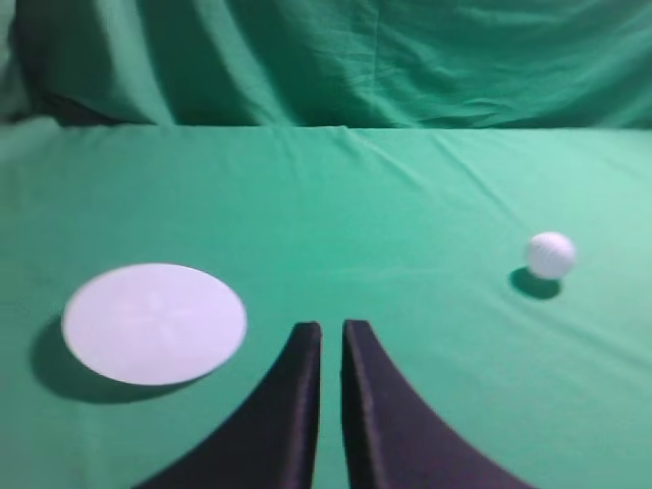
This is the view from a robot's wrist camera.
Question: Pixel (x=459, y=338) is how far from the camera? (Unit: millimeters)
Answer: about 365 mm

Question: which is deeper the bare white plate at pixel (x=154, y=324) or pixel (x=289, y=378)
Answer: the bare white plate at pixel (x=154, y=324)

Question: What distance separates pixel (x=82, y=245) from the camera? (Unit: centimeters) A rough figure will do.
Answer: about 42 cm

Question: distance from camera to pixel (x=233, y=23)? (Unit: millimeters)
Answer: about 660 mm

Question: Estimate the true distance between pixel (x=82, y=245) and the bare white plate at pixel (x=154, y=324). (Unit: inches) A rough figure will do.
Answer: about 5 in

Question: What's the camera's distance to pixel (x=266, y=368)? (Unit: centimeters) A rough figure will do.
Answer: about 33 cm

